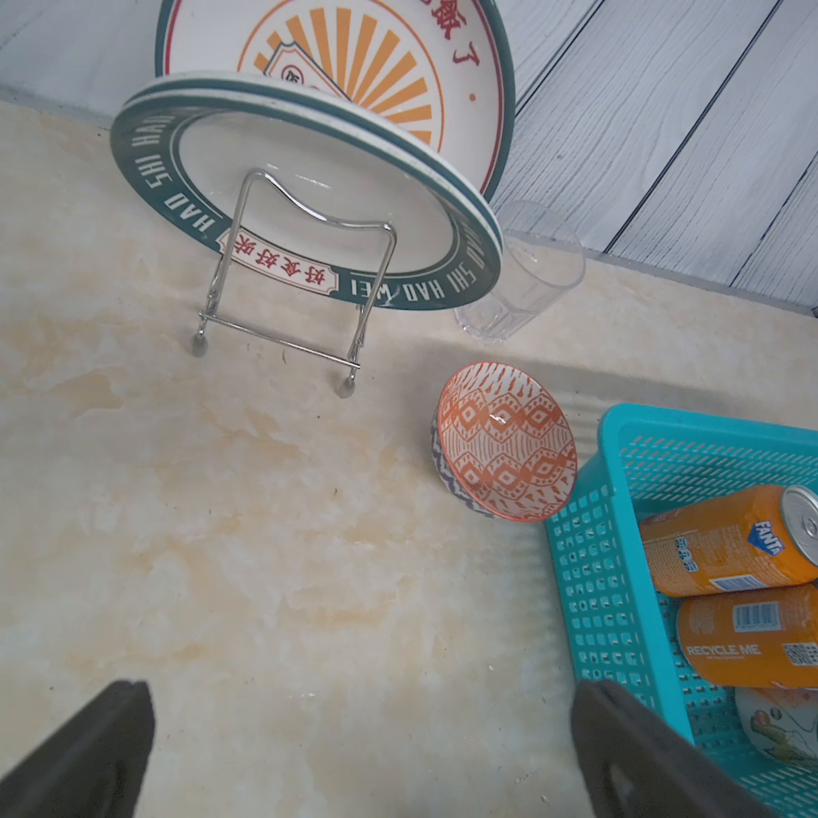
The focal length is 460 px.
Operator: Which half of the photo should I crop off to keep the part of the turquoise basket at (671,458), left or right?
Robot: left
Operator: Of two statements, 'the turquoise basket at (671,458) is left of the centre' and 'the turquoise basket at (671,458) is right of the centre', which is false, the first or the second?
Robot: the first
